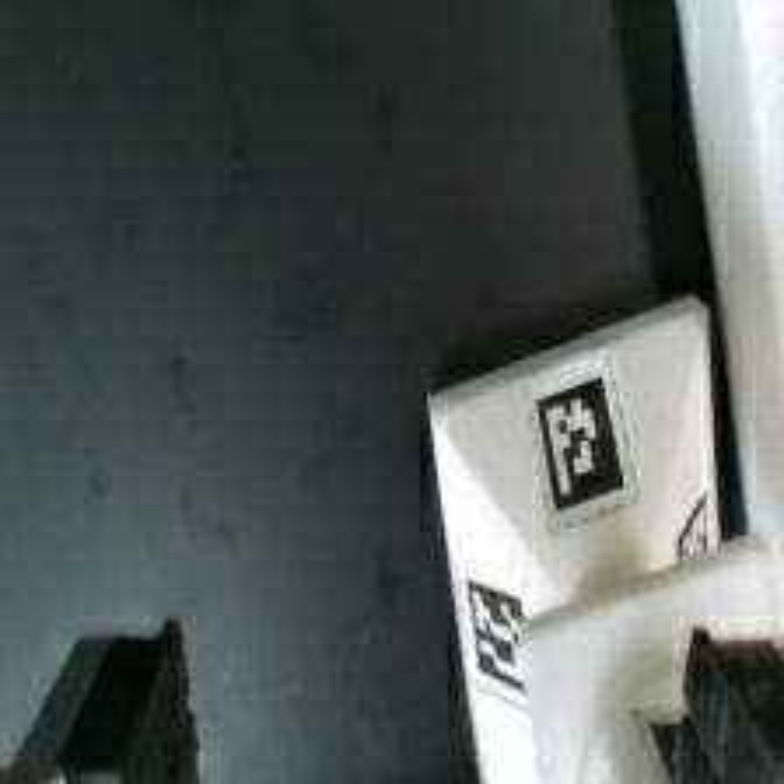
Query: the square tag at (582, 446) how wide
A rough figure will do.
Result: 1 in
Query: Depth reading at the square tag at (582, 446)? A rough figure will do.
Result: 7 in
